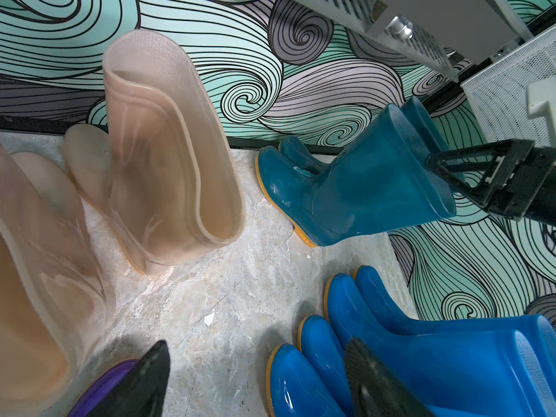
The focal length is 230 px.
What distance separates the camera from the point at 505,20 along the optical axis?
259mm

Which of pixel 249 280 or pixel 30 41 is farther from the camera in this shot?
pixel 249 280

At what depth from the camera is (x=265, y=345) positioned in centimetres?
41.1

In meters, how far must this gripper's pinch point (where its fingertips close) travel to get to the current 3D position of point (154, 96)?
0.155

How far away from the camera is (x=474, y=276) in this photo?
2.078ft

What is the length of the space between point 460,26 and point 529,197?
169mm

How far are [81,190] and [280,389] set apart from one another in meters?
0.416

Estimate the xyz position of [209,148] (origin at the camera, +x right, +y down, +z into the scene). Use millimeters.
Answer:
(-50, -40, 166)

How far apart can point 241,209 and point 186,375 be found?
30.6cm

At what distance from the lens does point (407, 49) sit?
25.8 centimetres

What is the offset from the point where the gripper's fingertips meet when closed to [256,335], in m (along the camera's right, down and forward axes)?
(-0.031, 0.158, 0.313)

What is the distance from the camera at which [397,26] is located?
23.0 centimetres

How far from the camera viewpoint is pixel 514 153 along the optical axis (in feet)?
0.824

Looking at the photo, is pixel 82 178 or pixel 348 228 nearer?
pixel 82 178

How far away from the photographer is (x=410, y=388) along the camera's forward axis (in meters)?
0.372

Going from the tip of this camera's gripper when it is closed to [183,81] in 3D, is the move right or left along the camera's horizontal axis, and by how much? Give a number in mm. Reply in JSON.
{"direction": "left", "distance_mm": 62}

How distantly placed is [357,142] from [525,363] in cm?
32.0

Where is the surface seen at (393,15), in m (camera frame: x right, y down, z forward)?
(0.095, -0.149, 0.206)

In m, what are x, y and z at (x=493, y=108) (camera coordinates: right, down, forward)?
(0.426, -0.187, 0.510)

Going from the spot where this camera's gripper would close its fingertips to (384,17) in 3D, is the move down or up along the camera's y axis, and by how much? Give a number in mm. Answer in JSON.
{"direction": "up", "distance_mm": 199}

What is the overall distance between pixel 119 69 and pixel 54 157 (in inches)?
11.86

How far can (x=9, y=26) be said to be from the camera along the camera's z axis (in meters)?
0.246

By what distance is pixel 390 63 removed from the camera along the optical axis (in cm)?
50.4

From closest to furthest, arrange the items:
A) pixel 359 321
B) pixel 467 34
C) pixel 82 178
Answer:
pixel 467 34 < pixel 82 178 < pixel 359 321

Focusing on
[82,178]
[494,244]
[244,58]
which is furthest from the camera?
[494,244]

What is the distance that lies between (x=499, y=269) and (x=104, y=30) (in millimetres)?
874

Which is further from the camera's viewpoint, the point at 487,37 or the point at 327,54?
the point at 327,54
